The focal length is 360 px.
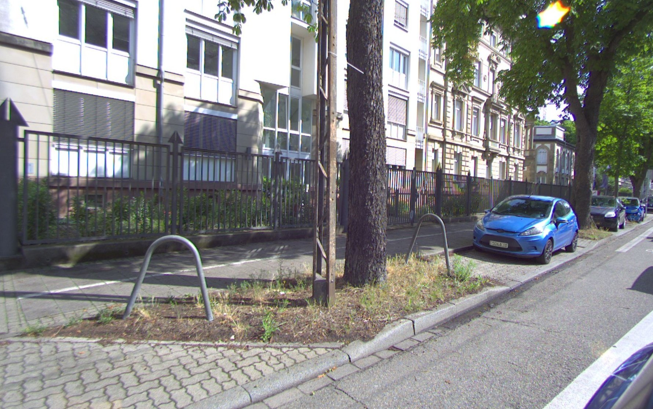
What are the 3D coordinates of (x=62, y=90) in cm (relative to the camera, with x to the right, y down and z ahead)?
(-770, -319, 1064)

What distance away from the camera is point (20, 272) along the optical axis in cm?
537

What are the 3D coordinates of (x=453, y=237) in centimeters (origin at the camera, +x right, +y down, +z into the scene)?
(363, 91, 1039)

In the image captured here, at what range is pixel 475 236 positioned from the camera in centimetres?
897

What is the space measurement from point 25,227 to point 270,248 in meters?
4.05

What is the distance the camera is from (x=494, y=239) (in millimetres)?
8373

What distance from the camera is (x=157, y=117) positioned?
12.4m

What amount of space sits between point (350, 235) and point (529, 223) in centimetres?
528

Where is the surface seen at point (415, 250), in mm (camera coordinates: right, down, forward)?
(1997, 990, 8205)

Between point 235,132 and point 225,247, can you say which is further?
point 235,132

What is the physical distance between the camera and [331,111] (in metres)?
4.04

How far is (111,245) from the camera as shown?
20.9ft

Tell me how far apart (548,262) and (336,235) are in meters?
6.37

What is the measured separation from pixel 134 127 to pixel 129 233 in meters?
5.14

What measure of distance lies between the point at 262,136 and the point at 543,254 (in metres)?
11.6

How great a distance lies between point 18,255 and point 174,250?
2.32m

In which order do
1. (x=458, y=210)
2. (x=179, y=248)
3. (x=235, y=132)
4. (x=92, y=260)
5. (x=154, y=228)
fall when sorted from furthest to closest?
(x=458, y=210), (x=235, y=132), (x=154, y=228), (x=179, y=248), (x=92, y=260)

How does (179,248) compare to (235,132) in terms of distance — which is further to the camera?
(235,132)

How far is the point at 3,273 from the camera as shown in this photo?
529 centimetres

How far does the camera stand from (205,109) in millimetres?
13598

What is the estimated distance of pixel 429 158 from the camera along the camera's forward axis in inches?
972

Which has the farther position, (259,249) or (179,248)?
(259,249)

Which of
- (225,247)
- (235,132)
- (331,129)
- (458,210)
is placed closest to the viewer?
(331,129)
